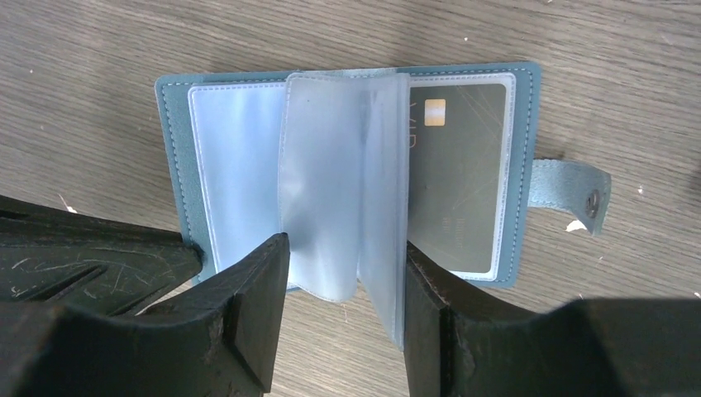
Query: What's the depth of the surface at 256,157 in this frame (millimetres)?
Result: The depth is 145 mm.
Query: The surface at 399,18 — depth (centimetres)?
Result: Its depth is about 14.9 cm.
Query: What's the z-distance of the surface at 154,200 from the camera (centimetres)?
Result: Roughly 20.3 cm.
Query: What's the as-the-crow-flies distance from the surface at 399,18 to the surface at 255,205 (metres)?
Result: About 0.099 m, straight-line.
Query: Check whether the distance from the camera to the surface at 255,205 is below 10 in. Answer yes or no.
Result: yes
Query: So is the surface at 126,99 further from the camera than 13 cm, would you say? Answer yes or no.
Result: yes
